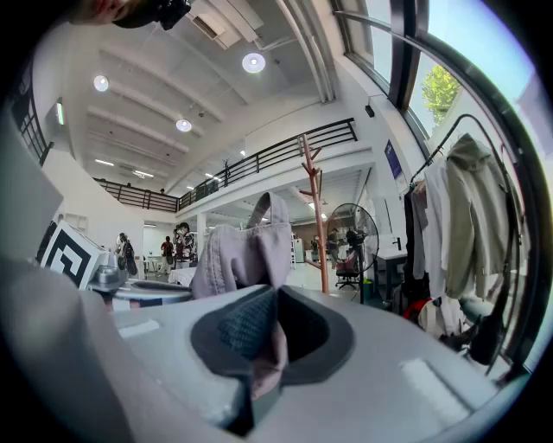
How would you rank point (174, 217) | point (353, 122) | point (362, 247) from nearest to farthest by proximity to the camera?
point (362, 247), point (353, 122), point (174, 217)

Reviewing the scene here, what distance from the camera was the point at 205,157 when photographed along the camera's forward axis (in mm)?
4431

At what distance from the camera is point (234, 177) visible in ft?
12.990

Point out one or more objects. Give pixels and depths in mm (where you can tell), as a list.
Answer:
- rack (317, 208): 645 mm
- cap (245, 255)

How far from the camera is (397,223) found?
1.492m

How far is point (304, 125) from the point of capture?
9.837 ft

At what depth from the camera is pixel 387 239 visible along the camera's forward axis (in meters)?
1.618

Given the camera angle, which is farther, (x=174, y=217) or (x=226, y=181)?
(x=174, y=217)

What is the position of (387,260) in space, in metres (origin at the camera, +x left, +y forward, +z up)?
(-1.239, 1.188, -0.442)

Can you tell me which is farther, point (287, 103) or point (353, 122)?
point (287, 103)

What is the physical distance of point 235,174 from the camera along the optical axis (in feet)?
12.719

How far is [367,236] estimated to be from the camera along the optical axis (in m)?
1.213

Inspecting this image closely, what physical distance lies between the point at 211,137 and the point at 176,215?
3.763 m

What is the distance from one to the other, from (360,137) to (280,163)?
192.6 centimetres

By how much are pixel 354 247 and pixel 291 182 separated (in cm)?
197.2

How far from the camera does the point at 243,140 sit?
405.5 centimetres

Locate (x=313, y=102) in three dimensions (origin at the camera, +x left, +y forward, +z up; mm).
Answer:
(-1044, 2992, 3521)

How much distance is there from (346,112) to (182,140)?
5941 millimetres
